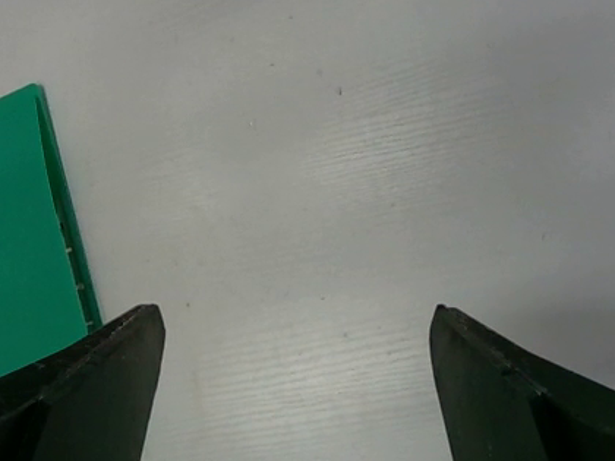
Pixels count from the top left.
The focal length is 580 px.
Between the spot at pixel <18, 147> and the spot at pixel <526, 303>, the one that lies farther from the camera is the spot at pixel <18, 147>.
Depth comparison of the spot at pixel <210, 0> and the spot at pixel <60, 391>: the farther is the spot at pixel <210, 0>.
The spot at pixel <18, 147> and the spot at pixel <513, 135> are 11.8 inches apart.
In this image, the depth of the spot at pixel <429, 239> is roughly 12.1 inches.
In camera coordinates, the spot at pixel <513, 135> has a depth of 11.6 inches.
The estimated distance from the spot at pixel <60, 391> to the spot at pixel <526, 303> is 10.1 inches.
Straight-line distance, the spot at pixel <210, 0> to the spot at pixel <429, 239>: 7.3 inches.
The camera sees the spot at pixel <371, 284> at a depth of 12.4 inches.
